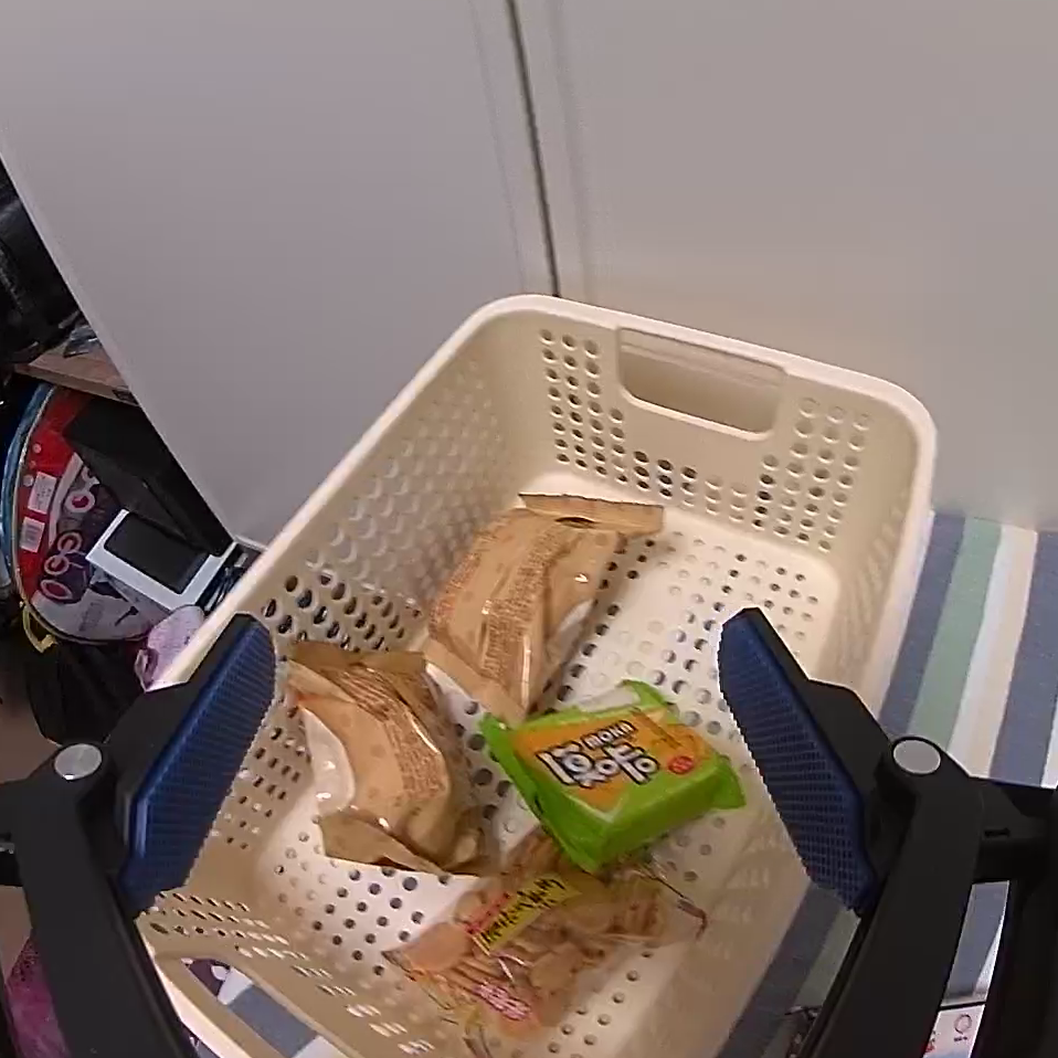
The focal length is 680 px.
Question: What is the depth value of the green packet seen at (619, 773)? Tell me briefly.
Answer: The camera is 20.3 centimeters from the green packet seen at (619, 773).

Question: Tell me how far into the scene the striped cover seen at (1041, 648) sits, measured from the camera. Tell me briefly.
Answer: Looks like 23.2 centimeters.

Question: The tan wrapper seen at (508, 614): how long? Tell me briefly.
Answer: I'd guess 9.7 centimeters.

